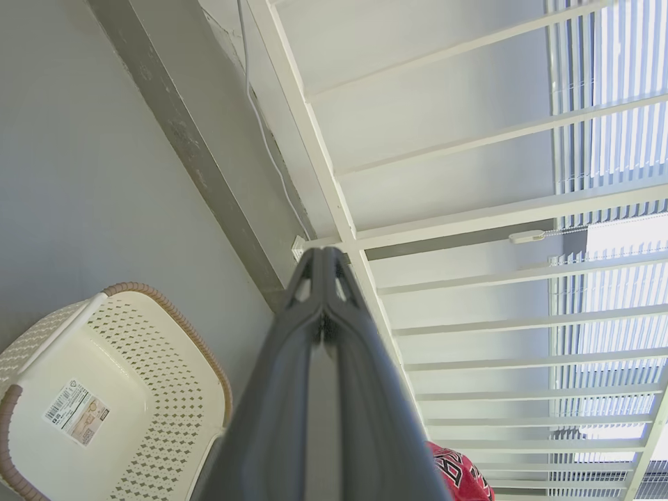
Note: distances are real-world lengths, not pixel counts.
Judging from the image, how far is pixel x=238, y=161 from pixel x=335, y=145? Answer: About 14.7 inches
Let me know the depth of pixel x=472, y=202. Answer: About 43.2 inches
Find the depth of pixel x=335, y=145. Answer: About 41.6 inches
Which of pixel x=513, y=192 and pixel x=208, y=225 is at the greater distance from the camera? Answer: Pixel x=513, y=192
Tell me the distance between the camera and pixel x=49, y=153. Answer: About 17.7 inches
